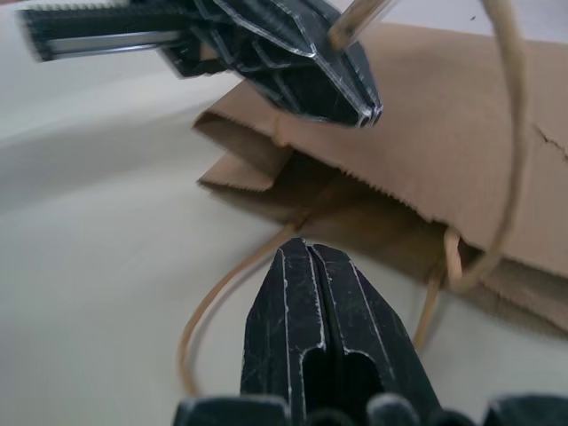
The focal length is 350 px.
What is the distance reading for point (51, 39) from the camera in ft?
0.367

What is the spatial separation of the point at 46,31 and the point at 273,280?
109mm

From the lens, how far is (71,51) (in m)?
0.117

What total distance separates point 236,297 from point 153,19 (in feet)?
0.358

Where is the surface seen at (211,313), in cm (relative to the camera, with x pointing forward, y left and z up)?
(14.5, 2.8, -4.1)

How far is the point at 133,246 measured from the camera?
0.568 ft

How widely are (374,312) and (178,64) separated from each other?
120 millimetres

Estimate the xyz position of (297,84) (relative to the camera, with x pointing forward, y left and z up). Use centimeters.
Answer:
(10.1, -0.5, 3.7)

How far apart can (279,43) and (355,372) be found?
0.085 m

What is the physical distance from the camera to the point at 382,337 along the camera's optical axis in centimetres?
6.1

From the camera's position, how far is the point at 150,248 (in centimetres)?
17.1

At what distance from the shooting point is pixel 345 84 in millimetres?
94

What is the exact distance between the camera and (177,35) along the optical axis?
4.88 inches

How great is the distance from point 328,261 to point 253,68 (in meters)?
0.066

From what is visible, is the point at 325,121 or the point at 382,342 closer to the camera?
the point at 382,342

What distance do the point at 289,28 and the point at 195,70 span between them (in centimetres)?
5.8

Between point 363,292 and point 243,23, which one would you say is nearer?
point 363,292

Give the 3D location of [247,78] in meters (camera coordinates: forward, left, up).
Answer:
(0.113, 0.011, 0.044)

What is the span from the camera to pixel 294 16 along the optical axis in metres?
0.096

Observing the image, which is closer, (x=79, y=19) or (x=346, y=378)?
(x=346, y=378)

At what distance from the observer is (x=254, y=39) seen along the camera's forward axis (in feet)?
0.336
